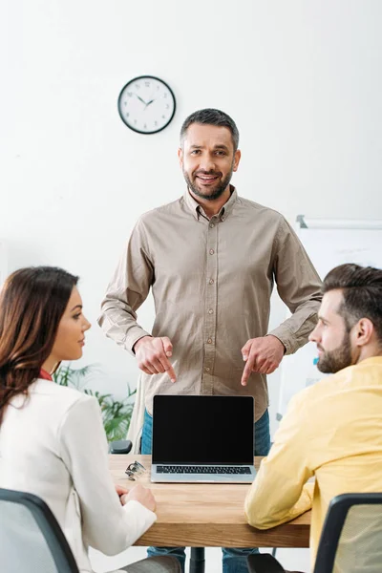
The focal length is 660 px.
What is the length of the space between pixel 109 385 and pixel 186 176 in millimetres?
2143

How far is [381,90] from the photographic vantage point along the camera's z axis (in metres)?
3.97

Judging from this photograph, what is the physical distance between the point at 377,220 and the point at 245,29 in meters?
1.38

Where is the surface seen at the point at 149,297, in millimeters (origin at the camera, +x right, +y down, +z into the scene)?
(-255, 67, 4059)

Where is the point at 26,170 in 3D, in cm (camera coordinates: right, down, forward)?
(-101, -71, 404)

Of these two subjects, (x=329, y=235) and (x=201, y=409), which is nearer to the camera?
(x=201, y=409)

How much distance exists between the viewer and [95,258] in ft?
13.3

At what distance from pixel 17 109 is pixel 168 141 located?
3.07 feet

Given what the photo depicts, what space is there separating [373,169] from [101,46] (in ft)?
5.89

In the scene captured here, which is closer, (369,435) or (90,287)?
(369,435)

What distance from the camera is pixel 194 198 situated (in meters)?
2.29

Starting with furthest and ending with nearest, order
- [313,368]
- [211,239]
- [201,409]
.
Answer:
[313,368] → [211,239] → [201,409]

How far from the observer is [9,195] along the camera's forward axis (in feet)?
13.3

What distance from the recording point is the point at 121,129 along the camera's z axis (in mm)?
4008

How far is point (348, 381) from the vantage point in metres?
1.38

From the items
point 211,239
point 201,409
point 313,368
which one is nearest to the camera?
point 201,409

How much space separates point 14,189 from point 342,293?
2.95 m

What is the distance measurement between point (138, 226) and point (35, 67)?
213 cm

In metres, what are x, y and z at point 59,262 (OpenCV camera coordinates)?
(-0.81, -0.15, 4.07)

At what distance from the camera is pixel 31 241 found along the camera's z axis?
4.06 m

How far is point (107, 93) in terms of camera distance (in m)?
3.99

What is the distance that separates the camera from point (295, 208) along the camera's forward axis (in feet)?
13.2
